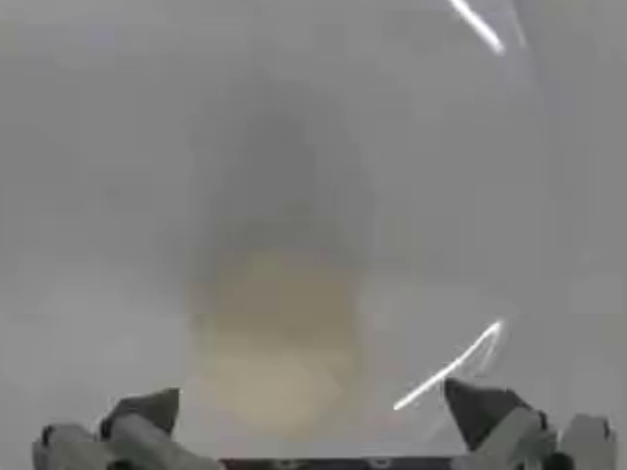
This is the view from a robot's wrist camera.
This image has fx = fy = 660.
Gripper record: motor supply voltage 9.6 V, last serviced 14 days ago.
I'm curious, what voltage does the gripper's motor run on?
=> The gripper's motor supply voltage is 9.6 V.
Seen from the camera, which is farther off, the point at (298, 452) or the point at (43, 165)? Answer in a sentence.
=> Between the point at (43, 165) and the point at (298, 452), the one that lies farther from the camera is the point at (298, 452).
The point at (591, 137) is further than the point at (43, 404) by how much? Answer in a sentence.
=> Along the depth axis, the point at (591, 137) lies beyond the point at (43, 404) by 10.0 centimetres.
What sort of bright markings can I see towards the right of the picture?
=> They are thin white streaks that look like reflections of light.
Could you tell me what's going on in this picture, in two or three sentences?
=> Two dark gripper fingers reach in from the bottom corners, in front of a smooth grey background. Between them is a very blurry yellowish-beige patch with a darker grey area above it. Bright white streaks of glare show on the right side.
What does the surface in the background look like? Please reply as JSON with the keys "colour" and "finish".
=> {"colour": "grey", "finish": "smooth and shiny"}
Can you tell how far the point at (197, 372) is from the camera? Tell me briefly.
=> The point at (197, 372) is at a depth of 29.9 centimetres.
